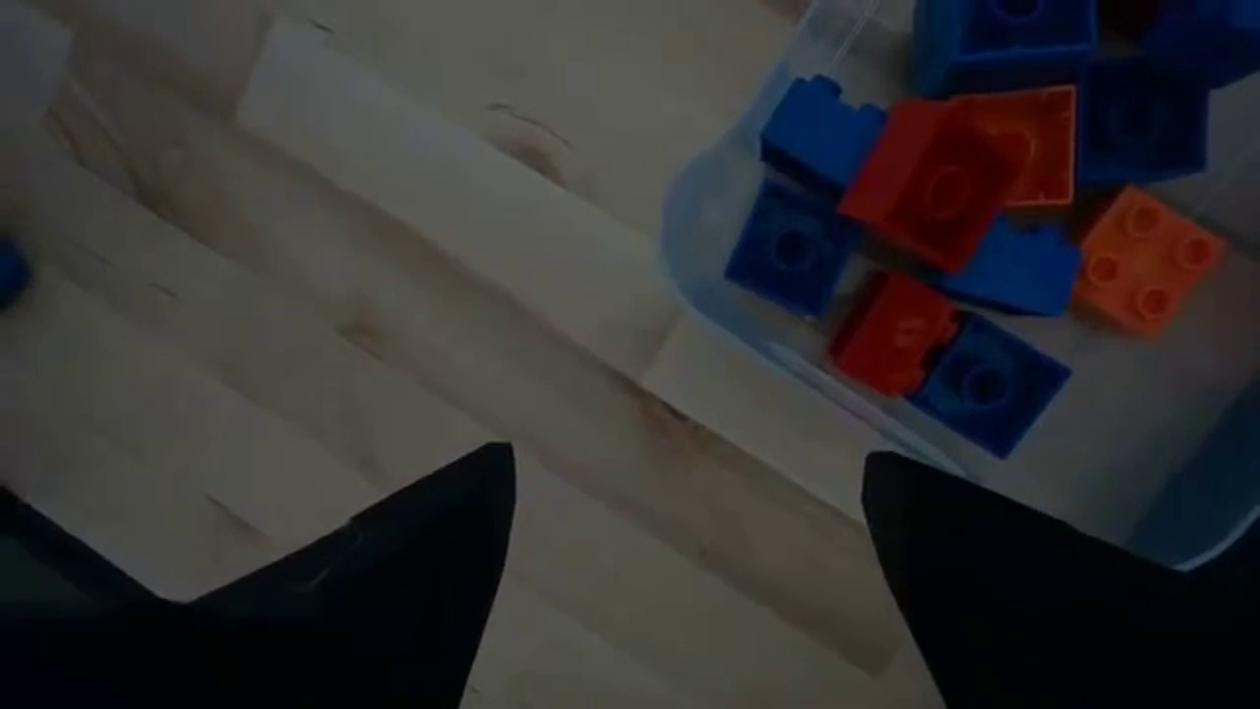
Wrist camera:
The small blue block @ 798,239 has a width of 0.031 meters.
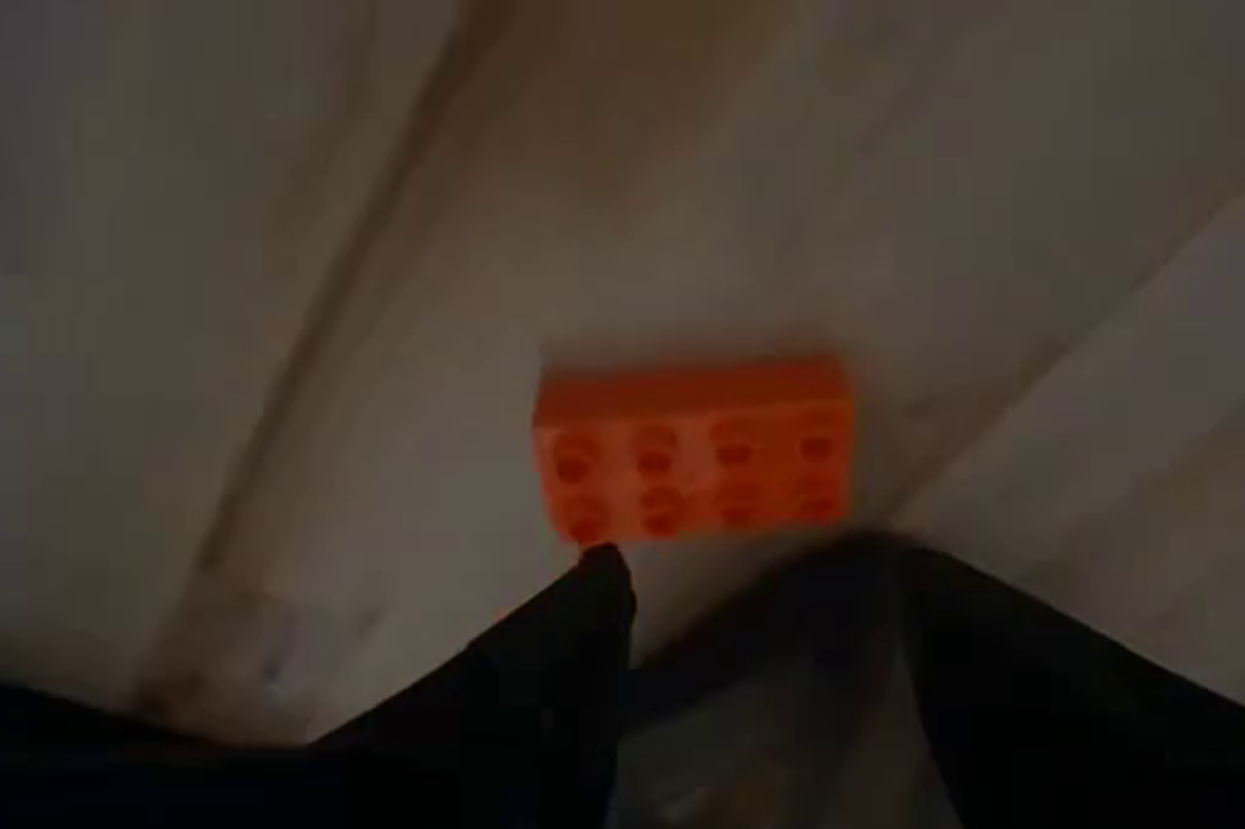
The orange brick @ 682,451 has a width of 0.035 meters.
